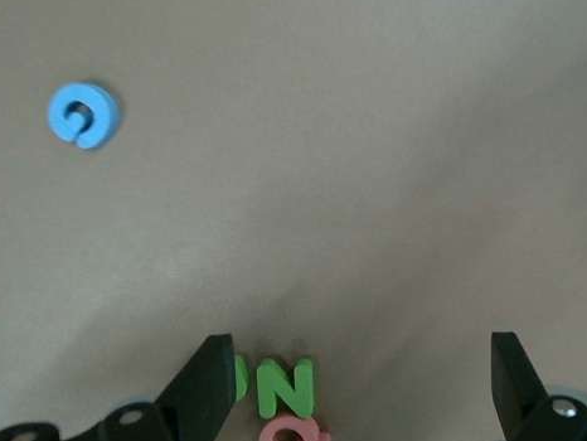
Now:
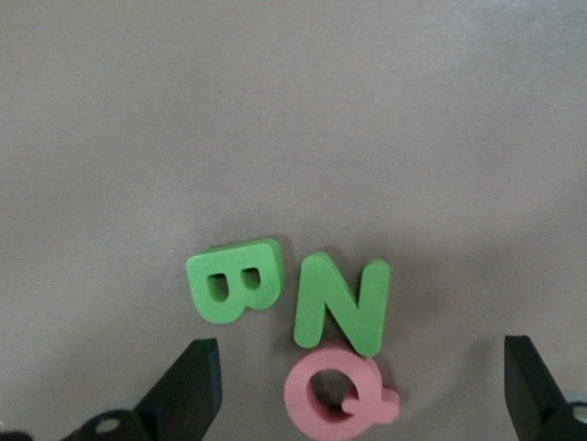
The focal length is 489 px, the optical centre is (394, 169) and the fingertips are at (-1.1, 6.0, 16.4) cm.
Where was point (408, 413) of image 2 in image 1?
out of view
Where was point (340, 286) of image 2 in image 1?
[282, 380]
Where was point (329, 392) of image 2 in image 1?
out of view
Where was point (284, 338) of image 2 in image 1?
[253, 413]
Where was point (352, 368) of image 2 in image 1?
[298, 426]
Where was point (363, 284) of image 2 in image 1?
[295, 377]
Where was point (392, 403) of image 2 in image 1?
out of view
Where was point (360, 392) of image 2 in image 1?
[305, 438]
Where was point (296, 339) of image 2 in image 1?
[261, 414]
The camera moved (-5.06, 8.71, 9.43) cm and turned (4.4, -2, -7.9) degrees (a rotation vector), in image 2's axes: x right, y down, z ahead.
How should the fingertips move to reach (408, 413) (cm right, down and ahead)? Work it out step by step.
Match in image 1: out of view, so can't triangulate
Estimated depth ≈ 17.2 cm
Right of the camera = (x − centre x) × depth ÷ focal length = (408 − 394) × 17.2 ÷ 489 = 0.5 cm
Down from the camera = (y − centre y) × depth ÷ focal length = (413 − 169) × 17.2 ÷ 489 = 8.6 cm
From the fingertips = (right, down, depth) − fingertips = (0.5, 8.6, 17.2) − (-1.1, 6.0, 16.4) = (1.6, 2.6, 0.8) cm
Is that point where the fingertips would close? no
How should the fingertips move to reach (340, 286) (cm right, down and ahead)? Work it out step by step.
Match in image 1: (282, 380)
Lens distortion: small
Without the rotation = (282, 380) rotated by (-4.4, 2, 7.9) degrees = (265, 407)
Disparity in y = 407 − 286 = 121 px
Pixels from centre = 407 − 169 = 238 px
Depth = (focal length × move down − pixels from centre × move ahead) ÷ disparity = (489 × 8.71 − 238 × 9.43) ÷ 121 = (4259.19 − 2244.34) ÷ 121 = 2014.85 ÷ 121 = 16.7 cm
Right of the camera = (x − centre x) × depth ÷ focal length = (340 − 394) × 16.7 ÷ 489 = -1.8 cm
Down from the camera = (y − centre y) × depth ÷ focal length = (286 − 169) × 16.7 ÷ 489 = 4.0 cm
From the fingertips = (right, down, depth) − fingertips = (-1.8, 4.0, 16.7) − (-1.1, 6.0, 16.4) = (-0.7, -2.0, 0.3) cm
Is that point where the fingertips would close? no
